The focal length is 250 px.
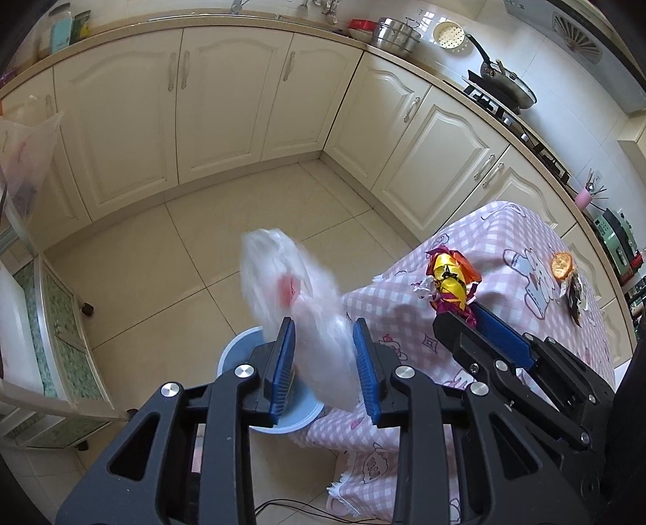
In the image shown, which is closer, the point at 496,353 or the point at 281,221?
the point at 496,353

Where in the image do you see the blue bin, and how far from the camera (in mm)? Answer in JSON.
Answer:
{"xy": [238, 345], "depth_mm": 521}

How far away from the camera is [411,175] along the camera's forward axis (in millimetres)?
1083

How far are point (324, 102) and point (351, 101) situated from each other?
146mm

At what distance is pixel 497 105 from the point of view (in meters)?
0.768

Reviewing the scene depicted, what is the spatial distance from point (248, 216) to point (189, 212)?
269 mm

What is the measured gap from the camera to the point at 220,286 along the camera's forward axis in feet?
2.755

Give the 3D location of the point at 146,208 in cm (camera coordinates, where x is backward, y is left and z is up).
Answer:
(-88.1, 77.6, 23.9)

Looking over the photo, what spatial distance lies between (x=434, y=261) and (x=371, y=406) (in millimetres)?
98

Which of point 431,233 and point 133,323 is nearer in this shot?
point 133,323

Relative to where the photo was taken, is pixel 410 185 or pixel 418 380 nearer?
pixel 418 380

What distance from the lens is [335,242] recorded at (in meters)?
1.131

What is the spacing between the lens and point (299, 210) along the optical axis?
1.176m

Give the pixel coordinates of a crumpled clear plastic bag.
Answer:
(297, 305)

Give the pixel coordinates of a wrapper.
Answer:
(563, 267)

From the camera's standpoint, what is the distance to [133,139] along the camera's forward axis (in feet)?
1.975

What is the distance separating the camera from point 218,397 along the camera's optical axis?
6.4 cm

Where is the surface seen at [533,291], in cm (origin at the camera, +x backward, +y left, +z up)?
(-18.0, -20.7, -2.9)

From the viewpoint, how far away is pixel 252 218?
1055 millimetres

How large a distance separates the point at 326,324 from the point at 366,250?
1.080 m
